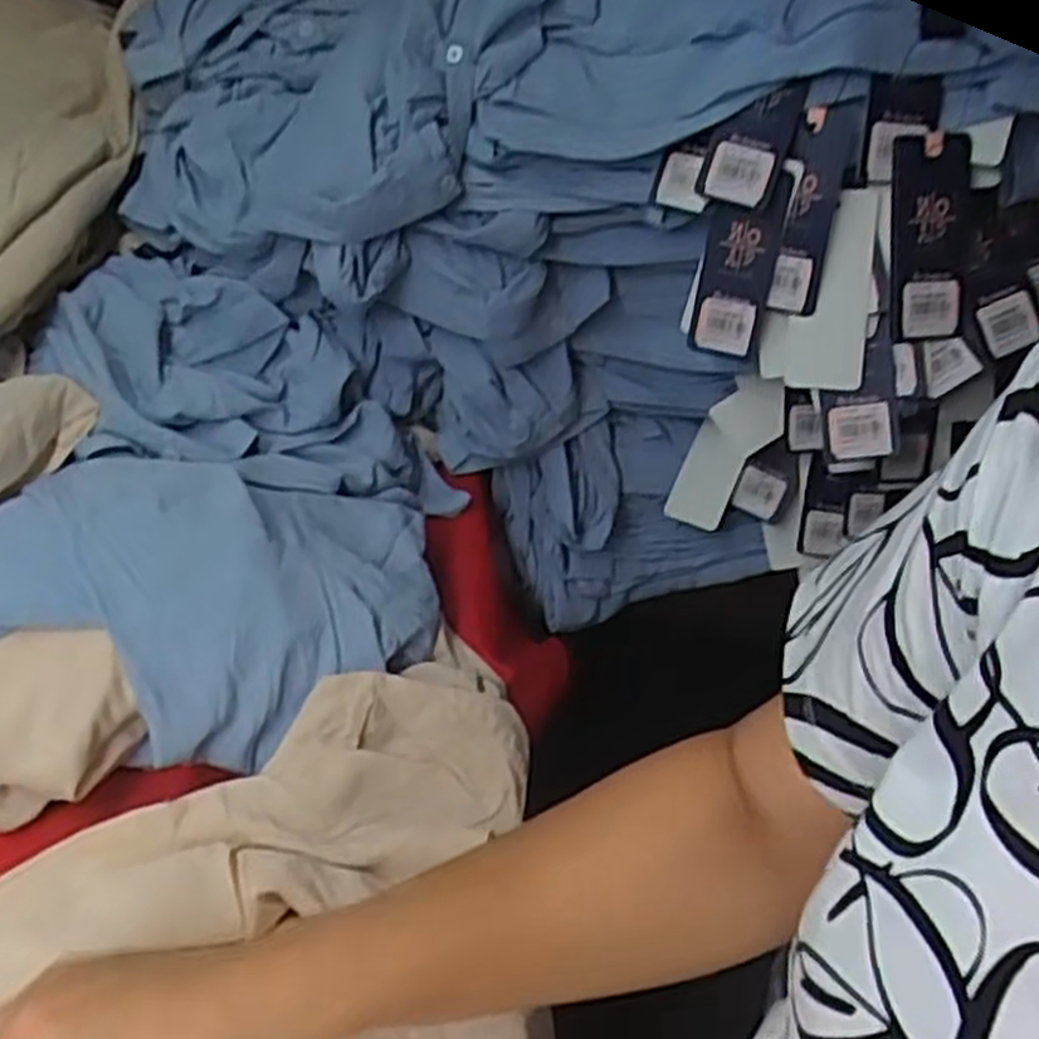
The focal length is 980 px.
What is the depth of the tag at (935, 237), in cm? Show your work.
Endpoints: (931, 134), (928, 339)
Real span ≈ 11.8 cm
Apparent span = √((931 − 928)² + (339 − 134)²) = 205 px
Depth = focal length × real span ÷ apparent span = 980 × 11.8 ÷ 205 = 56.4 cm
